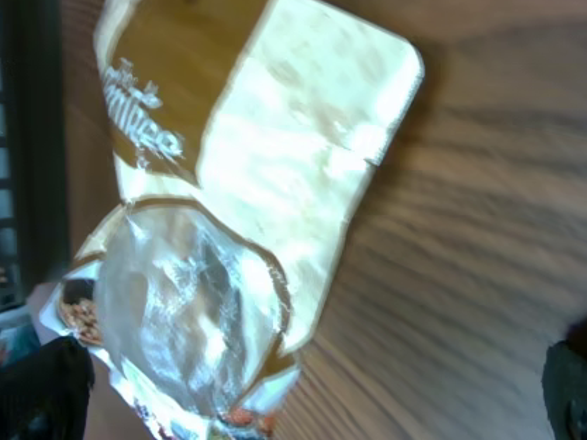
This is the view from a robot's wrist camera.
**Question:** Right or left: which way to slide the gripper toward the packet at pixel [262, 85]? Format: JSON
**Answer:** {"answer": "left"}

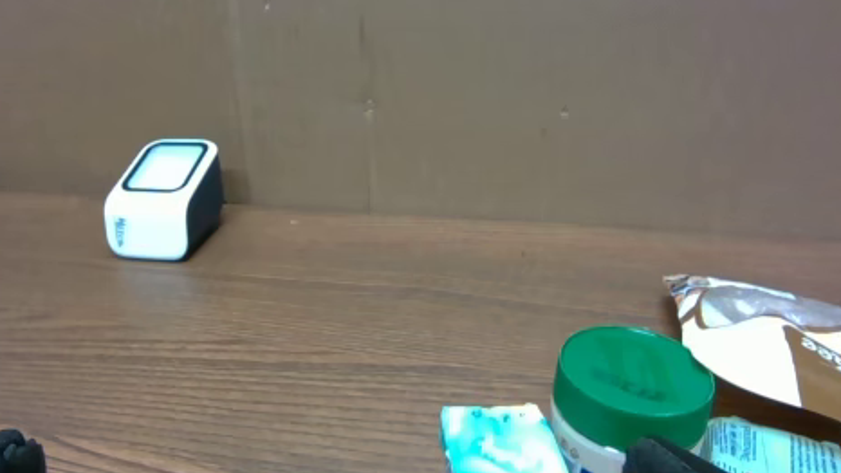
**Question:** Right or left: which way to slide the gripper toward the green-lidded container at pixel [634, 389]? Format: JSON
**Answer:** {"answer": "right"}

